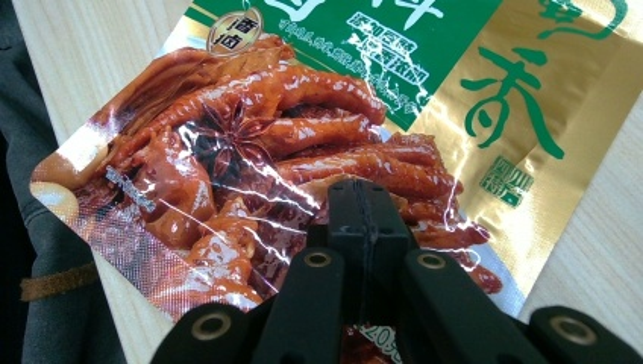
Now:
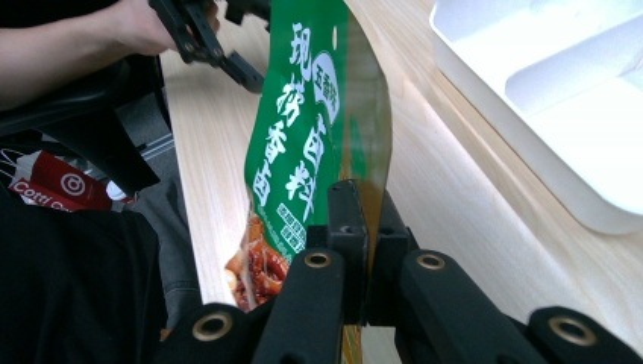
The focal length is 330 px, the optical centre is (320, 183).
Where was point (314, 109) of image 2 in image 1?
out of view
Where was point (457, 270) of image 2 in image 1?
on the gripper
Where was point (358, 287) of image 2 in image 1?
on the gripper
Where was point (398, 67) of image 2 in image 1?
out of view
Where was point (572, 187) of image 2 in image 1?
out of view
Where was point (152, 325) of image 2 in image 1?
[0, 276]
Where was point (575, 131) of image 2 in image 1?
out of view
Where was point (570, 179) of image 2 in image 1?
out of view
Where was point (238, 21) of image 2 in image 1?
out of view
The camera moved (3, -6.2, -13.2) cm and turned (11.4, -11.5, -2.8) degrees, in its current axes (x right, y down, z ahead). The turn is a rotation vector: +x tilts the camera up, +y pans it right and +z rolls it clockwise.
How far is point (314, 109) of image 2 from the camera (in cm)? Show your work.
In image 1: out of view, so can't triangulate
Depth: about 13.4 cm
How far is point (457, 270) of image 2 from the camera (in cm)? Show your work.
In image 1: it moves with the camera, so can't triangulate
Depth: about 6.7 cm
